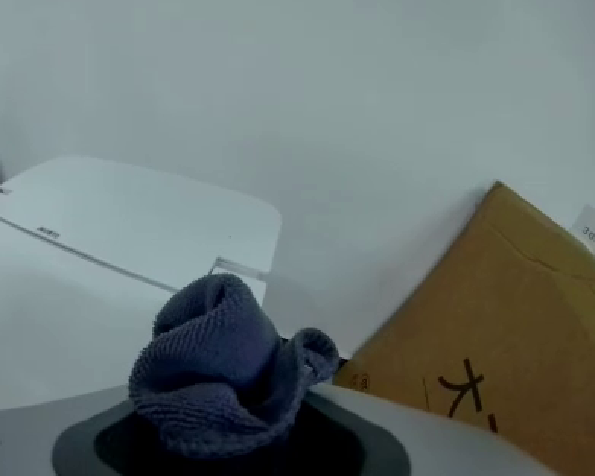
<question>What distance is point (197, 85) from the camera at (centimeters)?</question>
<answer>34.0 cm</answer>
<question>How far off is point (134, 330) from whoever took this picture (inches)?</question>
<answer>4.4 in</answer>
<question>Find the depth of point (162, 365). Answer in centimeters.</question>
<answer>5.6 cm</answer>
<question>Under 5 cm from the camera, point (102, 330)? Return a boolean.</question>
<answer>false</answer>
